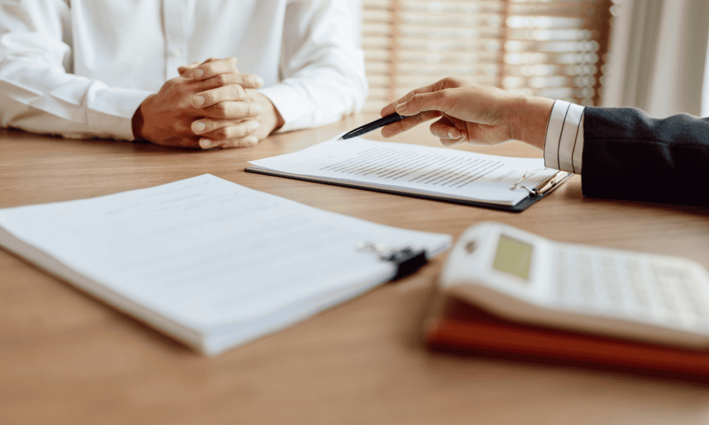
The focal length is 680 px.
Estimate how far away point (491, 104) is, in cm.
68.3
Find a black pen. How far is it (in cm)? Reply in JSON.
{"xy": [372, 126], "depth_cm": 74.4}
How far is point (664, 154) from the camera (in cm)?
62.3
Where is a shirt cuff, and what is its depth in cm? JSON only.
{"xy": [564, 138], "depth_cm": 65.2}
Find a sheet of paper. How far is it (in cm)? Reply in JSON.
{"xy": [415, 169], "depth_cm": 70.1}
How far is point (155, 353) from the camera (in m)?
0.383
